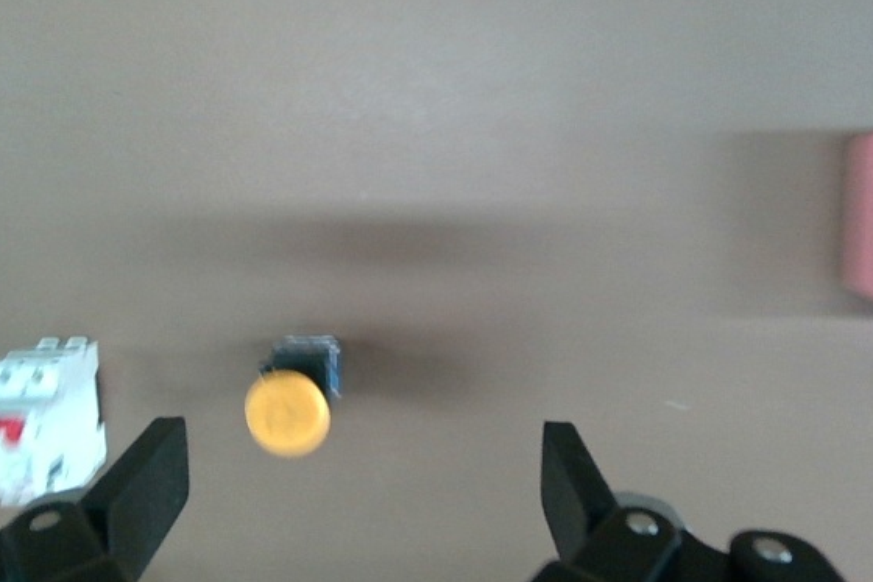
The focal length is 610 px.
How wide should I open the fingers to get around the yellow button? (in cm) about 3.9 centimeters
